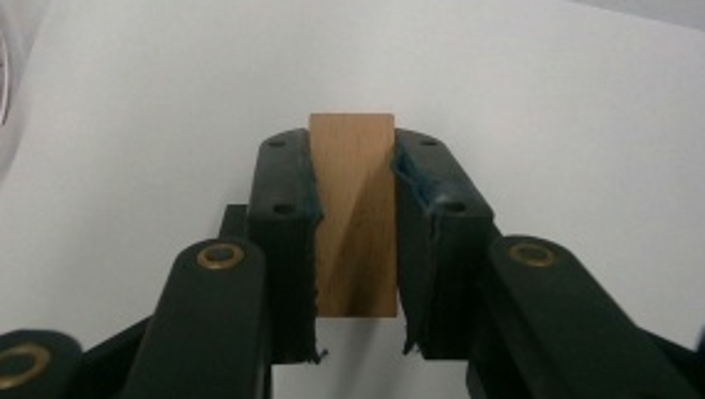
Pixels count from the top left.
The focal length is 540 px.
The 3D distance between the small wooden block at pixel x=353, y=213 and the spot at x=353, y=131 comes to 0.015m.
The spot at x=131, y=11 lies at a distance from the spot at x=526, y=203 of about 0.096m.
The 3D distance between the spot at x=40, y=333 and the spot at x=686, y=119 comes to 0.130m.
A string stretched from the spot at x=181, y=94 to the spot at x=393, y=385 would measure 0.076m.
